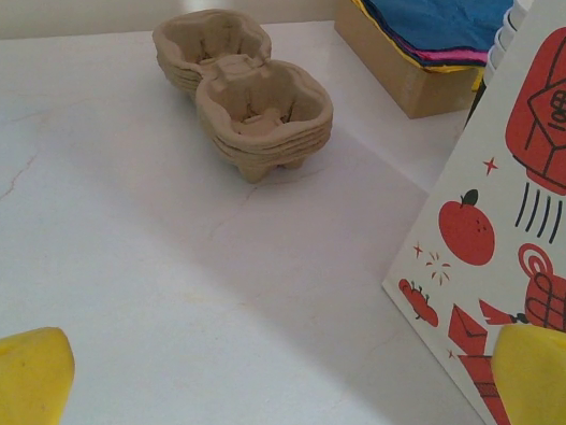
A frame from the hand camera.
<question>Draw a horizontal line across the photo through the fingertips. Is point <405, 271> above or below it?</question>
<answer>Above.</answer>
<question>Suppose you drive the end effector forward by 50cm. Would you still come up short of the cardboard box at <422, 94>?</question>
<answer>No.</answer>
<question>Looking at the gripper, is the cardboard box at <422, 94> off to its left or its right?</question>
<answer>Right.</answer>
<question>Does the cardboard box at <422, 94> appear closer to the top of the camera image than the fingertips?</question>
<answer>Yes.</answer>
